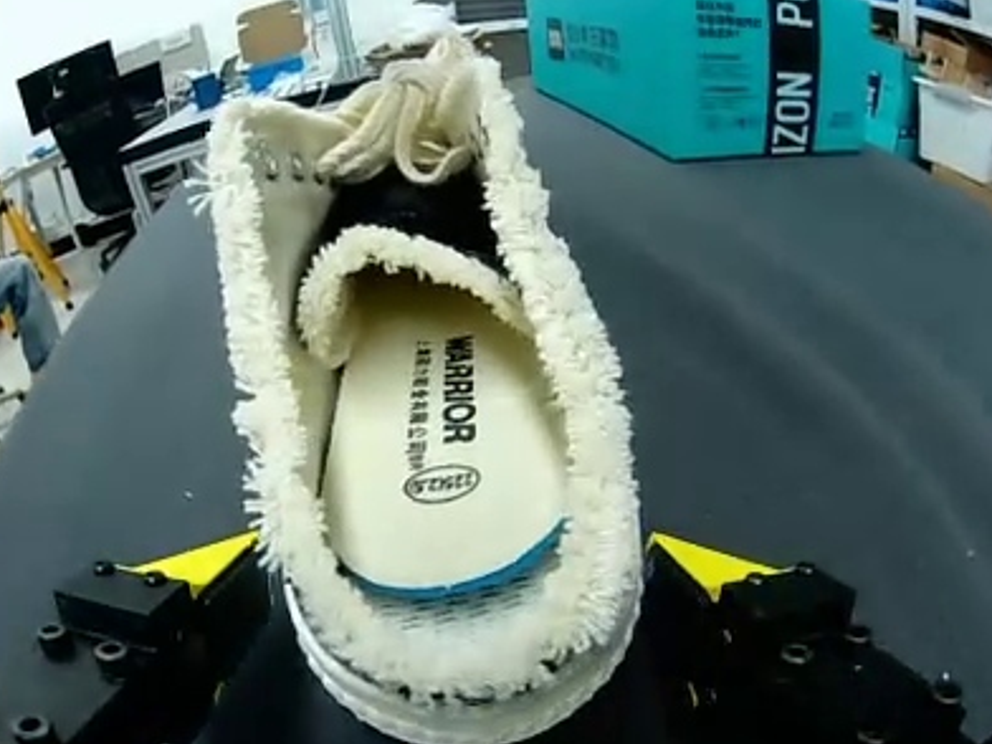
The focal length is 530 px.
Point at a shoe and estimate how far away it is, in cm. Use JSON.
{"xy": [431, 416], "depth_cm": 11.7}
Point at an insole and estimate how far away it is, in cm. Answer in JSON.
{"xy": [444, 477], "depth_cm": 10.2}
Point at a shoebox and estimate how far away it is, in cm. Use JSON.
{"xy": [697, 62], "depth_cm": 30.7}
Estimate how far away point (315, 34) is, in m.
1.421
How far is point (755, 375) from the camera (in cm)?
16.6
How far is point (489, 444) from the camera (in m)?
0.106
